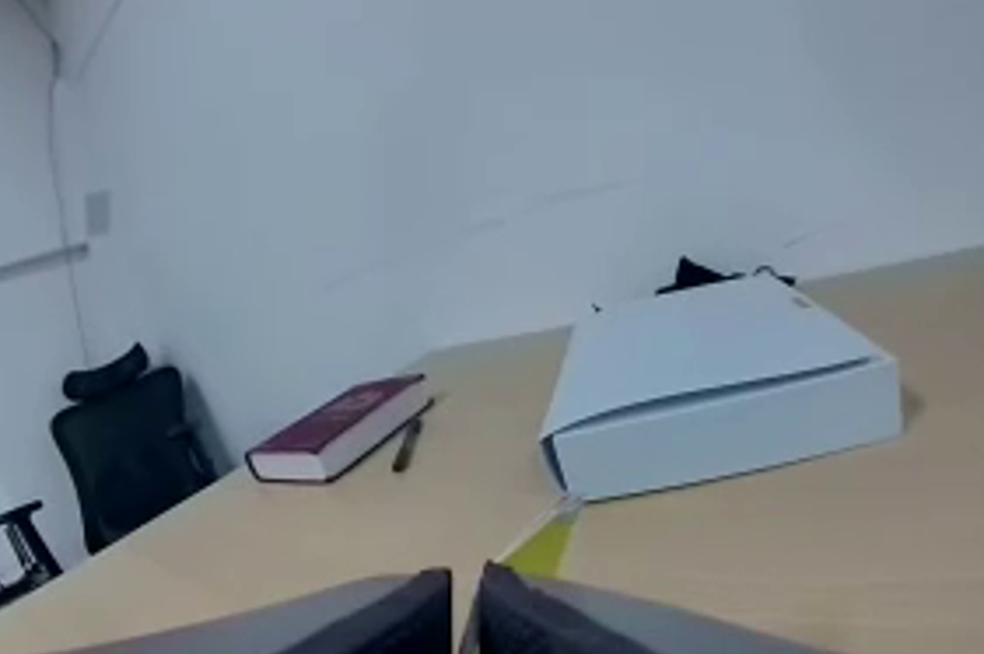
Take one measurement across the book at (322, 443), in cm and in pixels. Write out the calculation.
Real span: about 25.3 cm
Edge pixels: (261, 481), (426, 382)
Span in pixels = sqrt((426 - 261)^2 + (481 - 382)^2) = 192 px
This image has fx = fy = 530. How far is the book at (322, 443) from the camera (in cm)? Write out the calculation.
Depth = focal length * real span / span in pixels = 530 * 25.3 / 192 = 69.8 cm
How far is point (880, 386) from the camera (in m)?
0.291
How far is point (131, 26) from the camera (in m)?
1.375
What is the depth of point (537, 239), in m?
0.892
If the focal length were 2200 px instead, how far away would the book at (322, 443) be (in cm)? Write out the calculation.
Depth = focal length * real span / span in pixels = 2200 * 25.3 / 192 = 289.9 cm
